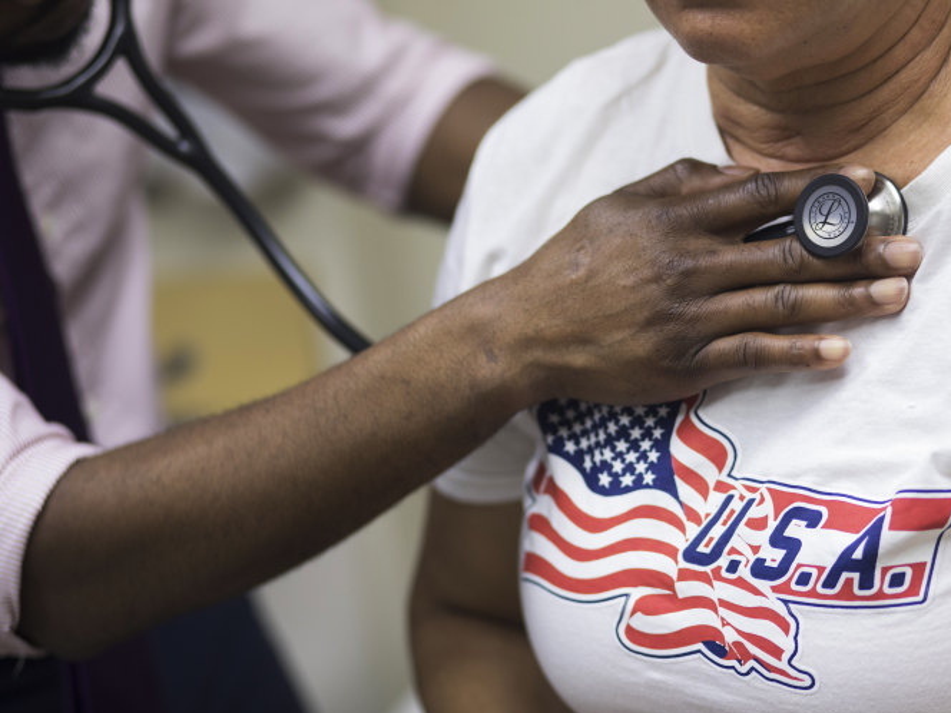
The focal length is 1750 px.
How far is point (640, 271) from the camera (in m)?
0.801
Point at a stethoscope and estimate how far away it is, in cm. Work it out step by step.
Position in the image: (840, 215)
Opposite edges: (745, 236), (905, 202)
Size in the image = √((905 − 745)² + (236 − 202)²) = 164 px
Physical size ≈ 7.0 cm
Distance from the camera = focal length × physical size ÷ size in the image = 1750 × 7.0 ÷ 164 = 74.7 cm
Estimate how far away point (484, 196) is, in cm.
90.5
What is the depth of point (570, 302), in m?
0.823
